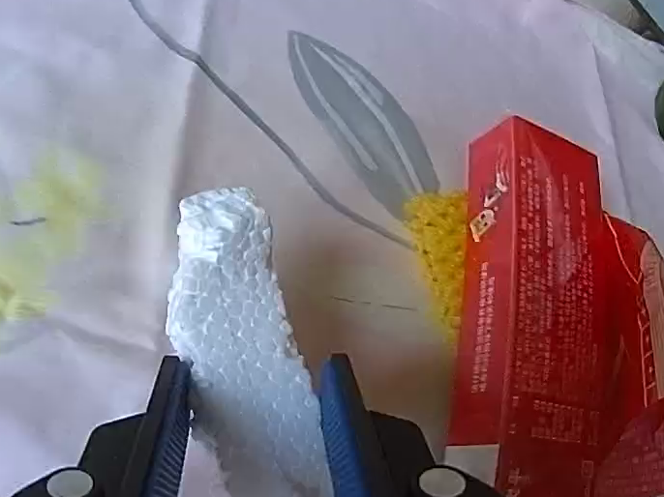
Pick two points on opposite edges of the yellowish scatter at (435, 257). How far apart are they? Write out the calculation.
Real size ≈ 4.1 cm
Endpoints: (435, 192), (435, 316)
Size in pixels = 316 - 192 = 124 px
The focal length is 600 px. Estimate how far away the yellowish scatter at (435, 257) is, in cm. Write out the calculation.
Depth = focal length · real size / size in pixels = 600 · 4.1 / 124 = 19.8 cm
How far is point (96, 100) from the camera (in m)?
0.183
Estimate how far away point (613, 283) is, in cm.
16.5
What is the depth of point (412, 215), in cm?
19.4
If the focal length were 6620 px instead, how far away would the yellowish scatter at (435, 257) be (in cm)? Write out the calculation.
Depth = focal length · real size / size in pixels = 6620 · 4.1 / 124 = 218.9 cm
